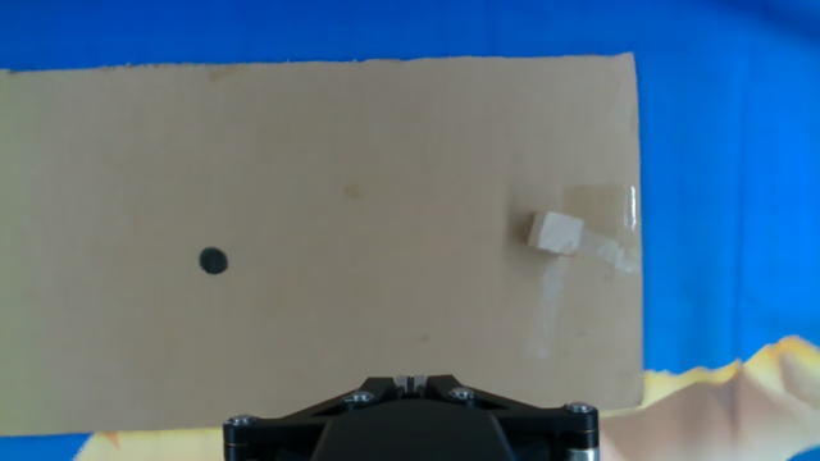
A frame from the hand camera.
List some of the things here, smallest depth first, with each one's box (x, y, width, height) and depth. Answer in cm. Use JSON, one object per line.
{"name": "black round disc", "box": [199, 247, 29, 27], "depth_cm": 45.7}
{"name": "brown cardboard sheet", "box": [0, 55, 642, 379], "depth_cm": 45.8}
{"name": "white wooden block", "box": [528, 211, 56, 45], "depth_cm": 45.8}
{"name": "blue cloth", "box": [0, 0, 820, 373], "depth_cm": 48.4}

